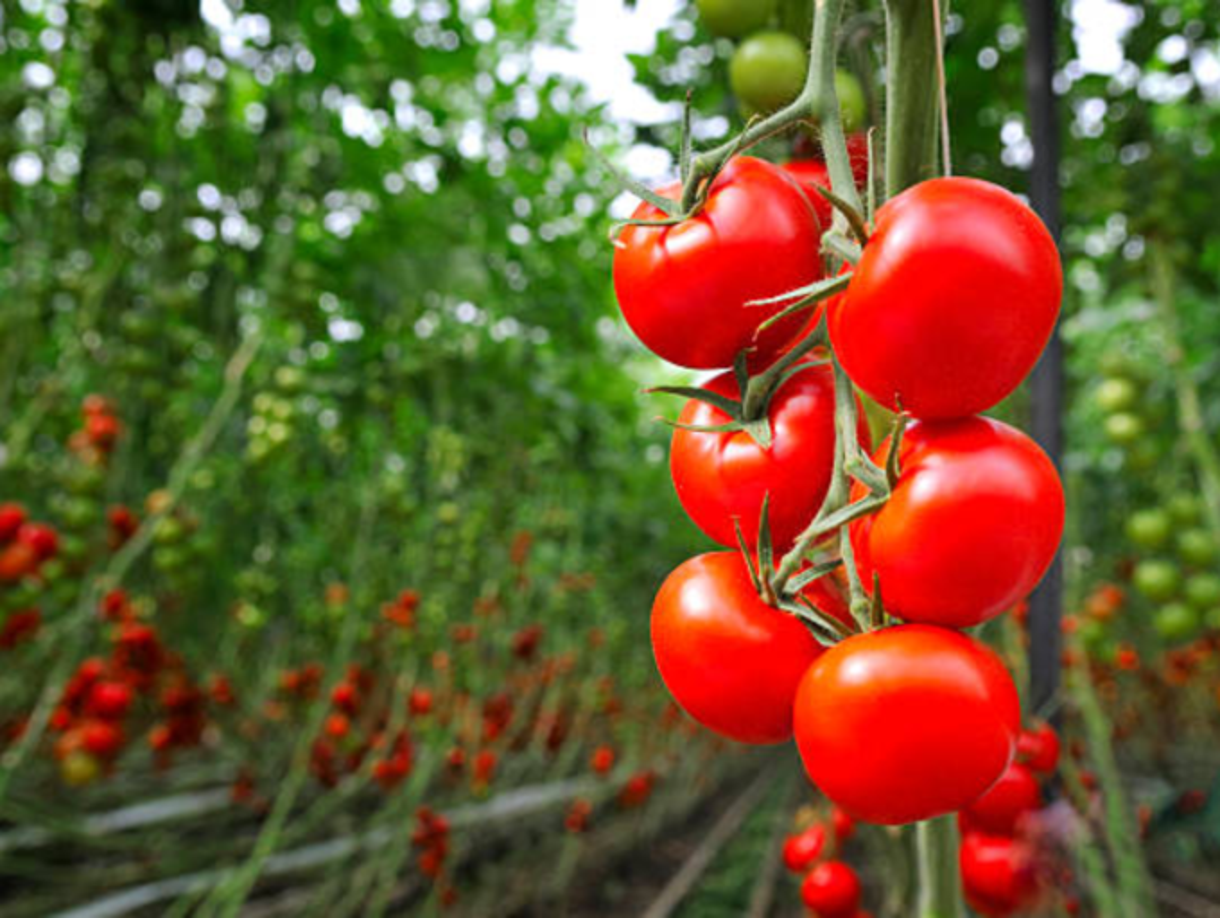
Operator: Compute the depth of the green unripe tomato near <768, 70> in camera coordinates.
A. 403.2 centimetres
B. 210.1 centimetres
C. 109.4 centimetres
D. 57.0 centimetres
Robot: D
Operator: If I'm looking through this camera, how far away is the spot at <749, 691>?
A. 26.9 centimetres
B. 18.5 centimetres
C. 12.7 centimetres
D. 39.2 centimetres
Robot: D
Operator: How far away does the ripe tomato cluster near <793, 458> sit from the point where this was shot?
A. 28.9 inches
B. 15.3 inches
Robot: B
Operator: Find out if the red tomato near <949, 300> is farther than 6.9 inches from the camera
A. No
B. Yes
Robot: B
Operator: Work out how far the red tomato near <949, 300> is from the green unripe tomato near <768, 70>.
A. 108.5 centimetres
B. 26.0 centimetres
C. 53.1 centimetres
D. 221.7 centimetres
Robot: B
